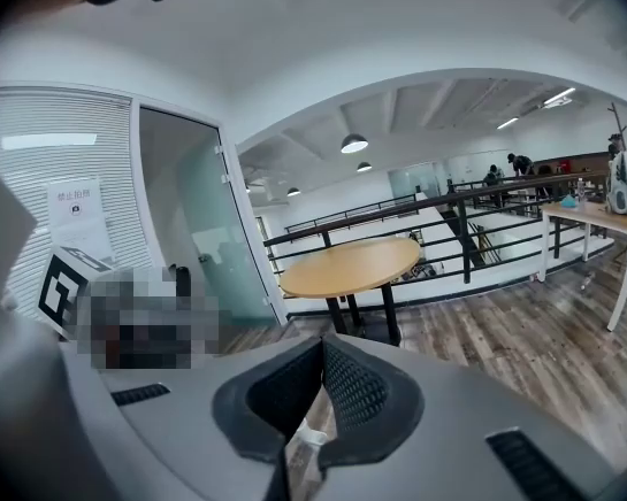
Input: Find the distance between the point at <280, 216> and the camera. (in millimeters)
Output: roughly 7983mm
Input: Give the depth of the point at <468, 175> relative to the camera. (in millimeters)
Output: roughly 5213mm
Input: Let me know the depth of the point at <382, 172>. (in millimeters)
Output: roughly 6173mm
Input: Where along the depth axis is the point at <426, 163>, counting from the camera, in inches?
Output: roughly 224.1in
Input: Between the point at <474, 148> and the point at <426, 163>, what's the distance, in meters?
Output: roughly 2.192m
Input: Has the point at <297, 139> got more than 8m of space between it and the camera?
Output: no
